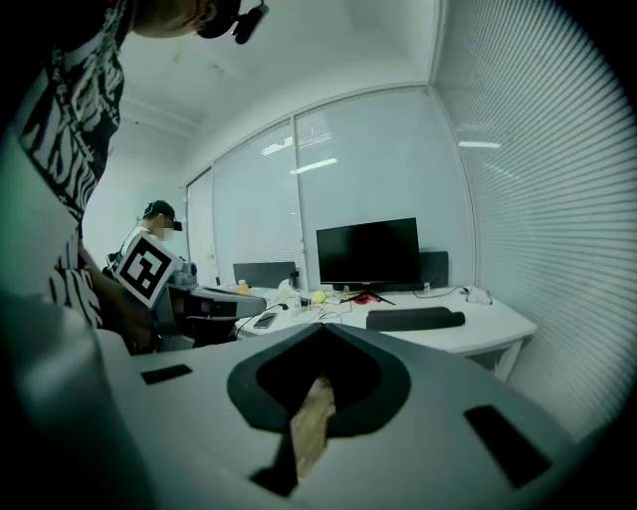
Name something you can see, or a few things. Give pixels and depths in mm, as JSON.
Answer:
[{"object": "desk mat", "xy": [415, 319], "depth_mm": 520}]

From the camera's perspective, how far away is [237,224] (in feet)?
5.03

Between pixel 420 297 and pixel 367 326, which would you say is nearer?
pixel 367 326

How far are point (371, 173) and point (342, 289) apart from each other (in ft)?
2.86

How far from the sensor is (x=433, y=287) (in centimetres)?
84.2

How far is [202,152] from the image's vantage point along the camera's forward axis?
1.81 m

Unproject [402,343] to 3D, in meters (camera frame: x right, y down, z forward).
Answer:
(0.043, 0.049, 0.066)

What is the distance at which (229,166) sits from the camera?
1.55 meters

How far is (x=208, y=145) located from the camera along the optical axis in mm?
1732

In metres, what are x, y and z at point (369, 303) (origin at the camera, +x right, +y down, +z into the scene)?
(0.292, 0.316, 0.843)

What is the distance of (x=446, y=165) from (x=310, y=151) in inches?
41.65

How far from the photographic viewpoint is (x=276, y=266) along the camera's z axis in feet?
4.32

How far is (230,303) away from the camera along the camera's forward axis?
6.51 inches

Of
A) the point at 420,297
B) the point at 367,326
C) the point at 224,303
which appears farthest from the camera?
the point at 420,297

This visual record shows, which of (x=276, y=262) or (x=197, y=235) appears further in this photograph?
(x=197, y=235)

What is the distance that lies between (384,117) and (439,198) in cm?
75.6

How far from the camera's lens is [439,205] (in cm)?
82.8

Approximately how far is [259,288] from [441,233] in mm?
1597
